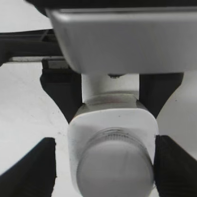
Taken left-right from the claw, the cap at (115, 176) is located 0.5 centimetres right.
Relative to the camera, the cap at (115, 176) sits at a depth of 11.3 centimetres.
